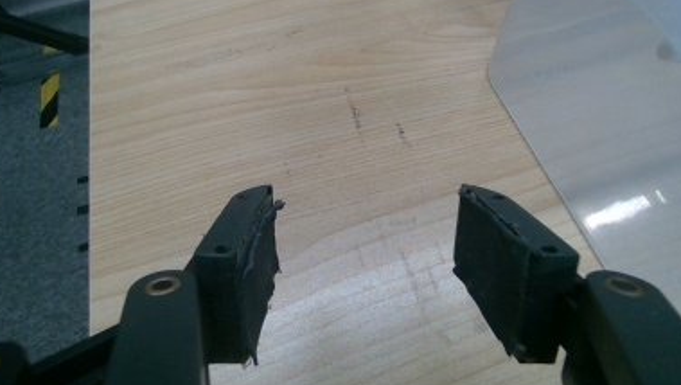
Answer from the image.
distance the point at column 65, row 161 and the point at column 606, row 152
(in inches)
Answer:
Approximately 44.2 inches
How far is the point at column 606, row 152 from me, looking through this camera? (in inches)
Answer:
Approximately 6.0 inches
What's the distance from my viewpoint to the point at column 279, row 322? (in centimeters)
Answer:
Approximately 17.0 centimeters
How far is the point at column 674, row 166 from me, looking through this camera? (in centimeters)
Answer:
Approximately 12.8 centimeters
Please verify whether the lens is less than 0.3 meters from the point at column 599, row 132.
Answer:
Yes
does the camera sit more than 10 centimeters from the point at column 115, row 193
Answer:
Yes
